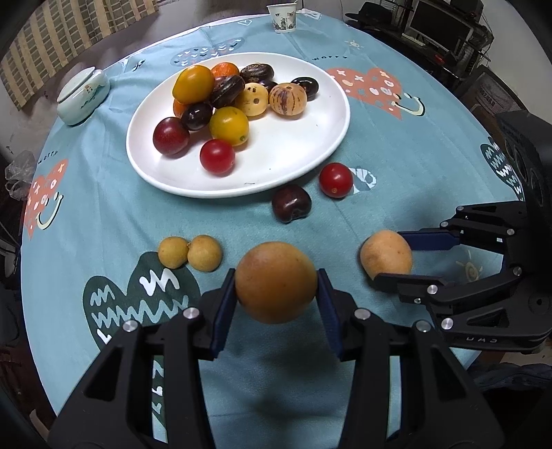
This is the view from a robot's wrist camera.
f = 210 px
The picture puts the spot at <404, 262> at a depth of 5.3 in.
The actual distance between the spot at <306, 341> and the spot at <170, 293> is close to 4.4 in.
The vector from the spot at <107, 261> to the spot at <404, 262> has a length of 10.2 in.
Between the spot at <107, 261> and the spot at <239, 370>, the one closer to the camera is the spot at <239, 370>.
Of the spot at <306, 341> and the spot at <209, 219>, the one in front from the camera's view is the spot at <306, 341>.
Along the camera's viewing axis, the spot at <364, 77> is 10.8 in out.
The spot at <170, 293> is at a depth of 5.8 in.
